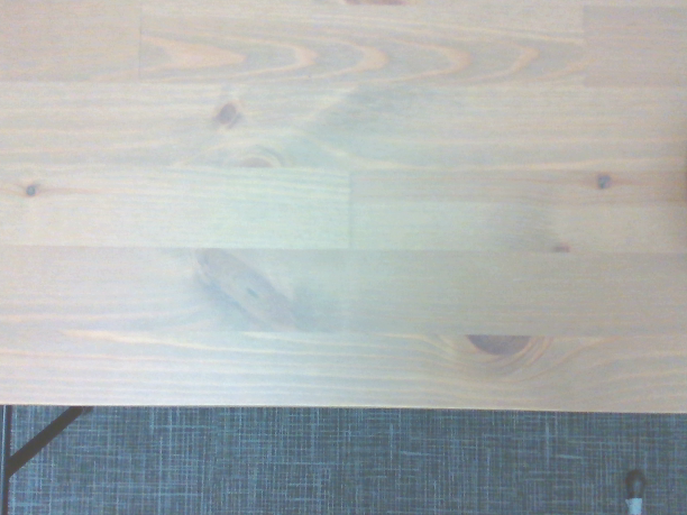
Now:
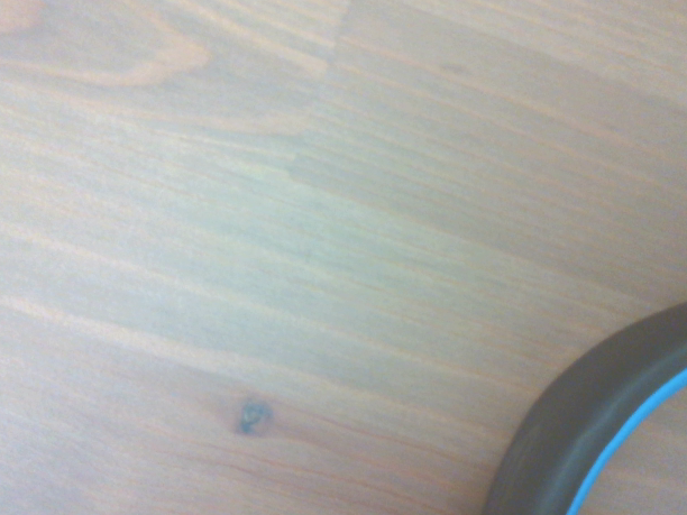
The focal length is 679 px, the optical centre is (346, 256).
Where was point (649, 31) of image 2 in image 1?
out of view
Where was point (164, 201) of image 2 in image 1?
[539, 113]
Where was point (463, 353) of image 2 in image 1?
[679, 133]
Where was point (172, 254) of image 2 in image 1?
[549, 132]
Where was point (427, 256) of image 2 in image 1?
[651, 99]
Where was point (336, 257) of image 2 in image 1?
[614, 112]
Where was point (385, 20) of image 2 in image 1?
[601, 13]
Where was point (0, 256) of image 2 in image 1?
[485, 154]
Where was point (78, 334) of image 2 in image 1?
[524, 174]
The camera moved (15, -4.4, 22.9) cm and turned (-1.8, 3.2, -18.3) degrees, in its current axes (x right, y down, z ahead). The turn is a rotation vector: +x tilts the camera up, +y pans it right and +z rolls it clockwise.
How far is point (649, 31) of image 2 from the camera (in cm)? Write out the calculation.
Same point in image 1: out of view, so can't triangulate
Estimated depth: about 16.2 cm
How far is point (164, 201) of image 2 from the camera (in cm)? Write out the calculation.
Same point in image 1: (539, 113)
Lens distortion: small
With the camera's turn undone = (539, 113) rotated by (1.8, -3.2, 18.3) degrees = (538, 155)
Shift in x = 538 - 164 = 374 px
Pixels from centre = 538 - 346 = 192 px
Depth = (focal length * move right - pixels from centre * move ahead) / shift = (679 * 15 - 192 * 22.9) / 374 = (10185 - 4396.8) / 374 = 5788.2 / 374 = 15.5 cm
